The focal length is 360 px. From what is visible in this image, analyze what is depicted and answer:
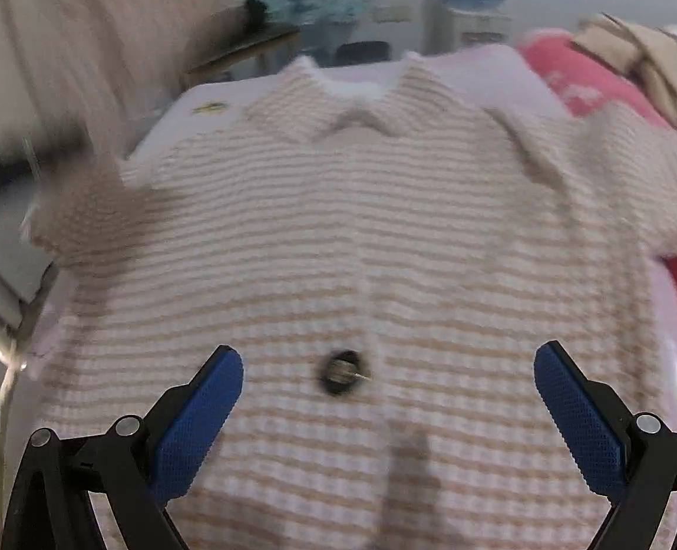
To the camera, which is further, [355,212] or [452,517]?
[355,212]

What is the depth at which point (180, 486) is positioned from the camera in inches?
2.59

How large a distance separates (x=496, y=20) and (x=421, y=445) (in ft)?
4.838

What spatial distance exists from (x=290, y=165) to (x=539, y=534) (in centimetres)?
31.4

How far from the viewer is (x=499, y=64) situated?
0.385 meters

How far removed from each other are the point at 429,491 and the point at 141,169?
38.4 centimetres

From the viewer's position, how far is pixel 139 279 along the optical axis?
24.6 centimetres

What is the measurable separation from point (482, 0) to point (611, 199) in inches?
51.13

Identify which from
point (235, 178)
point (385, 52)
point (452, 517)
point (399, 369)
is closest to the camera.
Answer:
point (452, 517)

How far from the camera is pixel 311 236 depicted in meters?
0.245

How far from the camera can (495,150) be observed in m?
0.262

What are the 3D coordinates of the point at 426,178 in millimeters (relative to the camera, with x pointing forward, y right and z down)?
(267, 67, -74)

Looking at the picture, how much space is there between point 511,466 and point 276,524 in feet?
0.362

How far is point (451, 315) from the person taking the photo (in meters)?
0.192

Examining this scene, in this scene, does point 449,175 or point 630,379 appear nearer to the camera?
point 630,379

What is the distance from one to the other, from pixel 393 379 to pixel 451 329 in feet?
0.136

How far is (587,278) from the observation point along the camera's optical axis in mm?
182

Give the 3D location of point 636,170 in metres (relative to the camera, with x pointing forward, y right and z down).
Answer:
(0.198, 0.222, -0.077)

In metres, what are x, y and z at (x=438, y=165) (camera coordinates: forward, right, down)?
(0.270, 0.077, -0.086)

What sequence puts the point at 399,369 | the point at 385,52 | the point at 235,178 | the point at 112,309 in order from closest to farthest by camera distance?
the point at 399,369, the point at 112,309, the point at 235,178, the point at 385,52

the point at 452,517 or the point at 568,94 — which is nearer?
the point at 452,517

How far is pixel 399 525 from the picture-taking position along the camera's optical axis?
13.0cm

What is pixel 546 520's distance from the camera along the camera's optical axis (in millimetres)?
120
